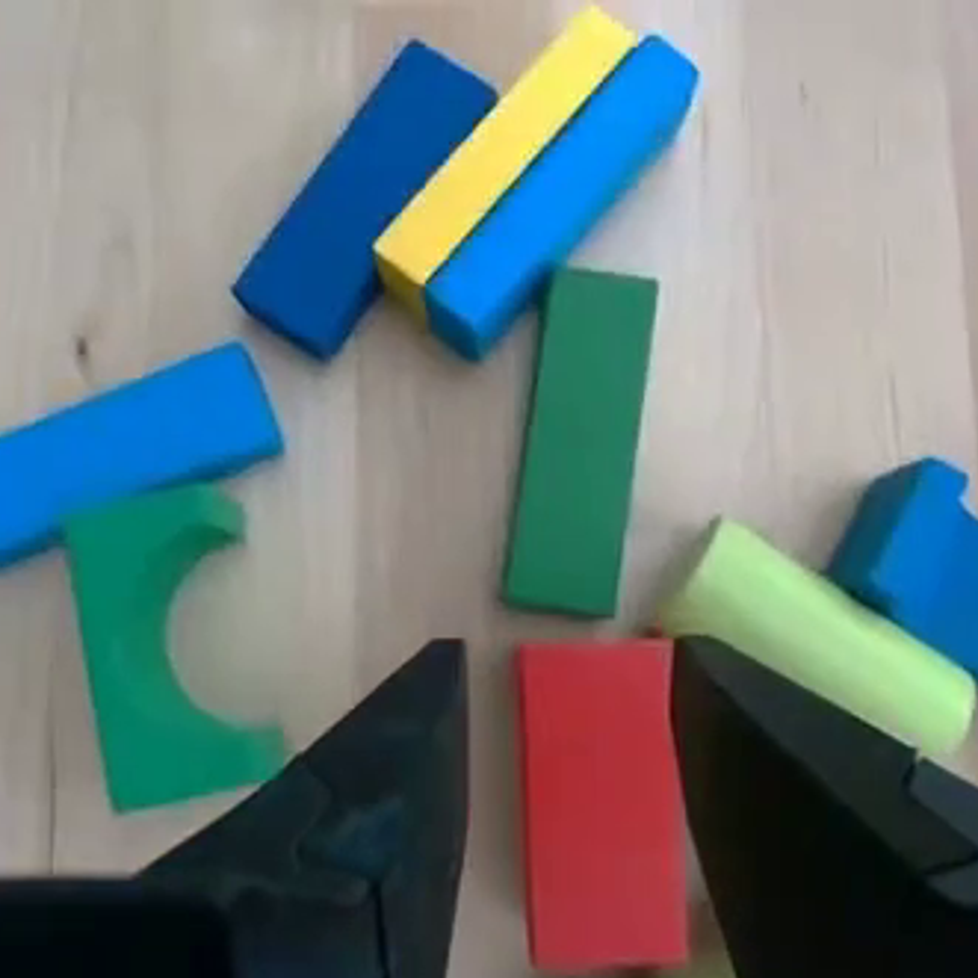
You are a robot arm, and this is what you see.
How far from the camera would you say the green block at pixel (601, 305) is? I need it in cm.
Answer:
21 cm
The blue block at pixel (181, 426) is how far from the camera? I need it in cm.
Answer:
21 cm
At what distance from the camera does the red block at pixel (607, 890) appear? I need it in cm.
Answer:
18 cm
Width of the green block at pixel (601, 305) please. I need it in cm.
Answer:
2 cm
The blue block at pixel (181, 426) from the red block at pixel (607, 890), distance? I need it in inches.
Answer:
5 in
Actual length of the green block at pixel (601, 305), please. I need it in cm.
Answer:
7 cm
